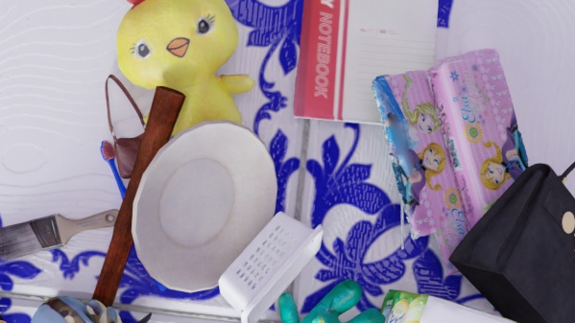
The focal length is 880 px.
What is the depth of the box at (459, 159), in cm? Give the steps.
Edges: (399, 73), (450, 269)
Real span: about 21.8 cm
Span in the image = sqrt((450 - 399)^2 + (269 - 73)^2) = 203 px
Distance from the camera = focal length * real span / span in the image = 880 * 21.8 / 203 = 94.5 cm
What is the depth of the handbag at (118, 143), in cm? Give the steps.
Edges: (123, 84), (123, 180)
Real span: about 10.8 cm
Span in the image = 180 - 84 = 96 px
Distance from the camera = focal length * real span / span in the image = 880 * 10.8 / 96 = 99.0 cm
